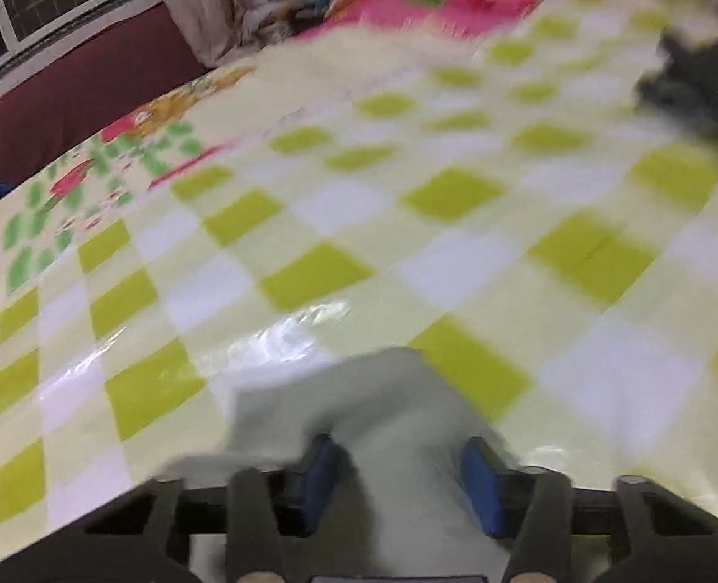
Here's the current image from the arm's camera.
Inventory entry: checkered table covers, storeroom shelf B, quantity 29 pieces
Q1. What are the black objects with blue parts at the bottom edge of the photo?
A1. They are the fingers of the gripper.

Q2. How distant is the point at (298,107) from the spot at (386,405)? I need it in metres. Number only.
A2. 0.46

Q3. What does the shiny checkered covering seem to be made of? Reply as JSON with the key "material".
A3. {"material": "plastic"}

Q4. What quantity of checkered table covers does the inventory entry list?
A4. The entry lists 29 pieces.

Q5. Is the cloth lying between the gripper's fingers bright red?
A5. No, the cloth between the gripper's fingers is grey.

